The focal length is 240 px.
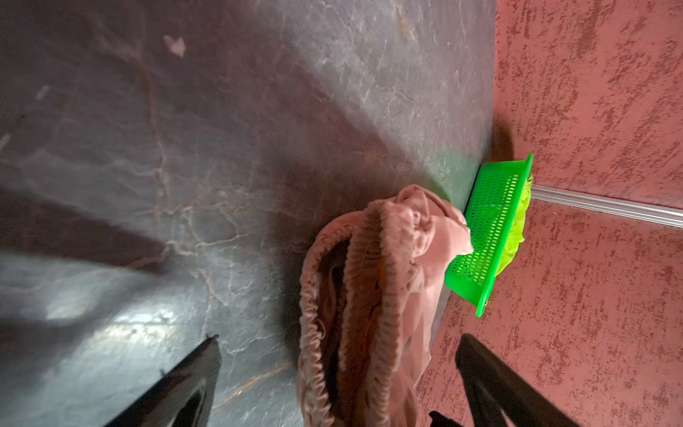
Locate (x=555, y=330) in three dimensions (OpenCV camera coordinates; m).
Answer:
(0.612, 0.314, 0.678)

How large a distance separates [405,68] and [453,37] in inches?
4.78

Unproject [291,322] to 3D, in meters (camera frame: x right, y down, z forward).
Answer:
(-0.035, 0.077, 0.178)

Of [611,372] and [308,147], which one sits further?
[611,372]

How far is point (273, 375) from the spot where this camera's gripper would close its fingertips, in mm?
113

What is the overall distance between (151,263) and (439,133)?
0.331 metres

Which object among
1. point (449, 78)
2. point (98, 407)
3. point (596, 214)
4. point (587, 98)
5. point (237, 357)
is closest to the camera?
point (98, 407)

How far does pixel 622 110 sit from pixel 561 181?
1.024ft

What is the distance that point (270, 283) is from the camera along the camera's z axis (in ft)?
0.495

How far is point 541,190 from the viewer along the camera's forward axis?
2.569 ft

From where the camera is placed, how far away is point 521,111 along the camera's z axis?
1.850ft

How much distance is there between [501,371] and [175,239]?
0.127 meters

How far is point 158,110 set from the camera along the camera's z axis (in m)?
0.087

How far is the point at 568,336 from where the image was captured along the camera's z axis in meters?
0.661

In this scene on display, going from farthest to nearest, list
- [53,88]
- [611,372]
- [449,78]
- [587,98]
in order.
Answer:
[611,372] > [587,98] > [449,78] > [53,88]

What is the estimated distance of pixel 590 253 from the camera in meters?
0.697

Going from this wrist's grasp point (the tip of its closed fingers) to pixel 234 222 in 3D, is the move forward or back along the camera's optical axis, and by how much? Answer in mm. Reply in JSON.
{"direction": "forward", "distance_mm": 28}

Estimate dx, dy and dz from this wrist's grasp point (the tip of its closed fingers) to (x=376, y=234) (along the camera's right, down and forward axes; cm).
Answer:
(2.2, -3.9, 4.1)

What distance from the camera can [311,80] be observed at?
13.6 centimetres

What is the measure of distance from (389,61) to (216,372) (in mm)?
214

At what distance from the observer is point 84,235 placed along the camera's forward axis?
8.0 cm

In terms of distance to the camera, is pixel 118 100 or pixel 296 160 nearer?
pixel 118 100

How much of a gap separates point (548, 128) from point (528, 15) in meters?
0.284

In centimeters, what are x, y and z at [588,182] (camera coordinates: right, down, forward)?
(70.4, -7.8, 67.4)

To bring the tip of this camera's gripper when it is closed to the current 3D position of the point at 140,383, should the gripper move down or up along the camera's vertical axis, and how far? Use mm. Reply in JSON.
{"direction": "down", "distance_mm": 19}

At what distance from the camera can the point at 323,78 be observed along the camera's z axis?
0.468 ft

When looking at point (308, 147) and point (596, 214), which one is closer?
point (308, 147)
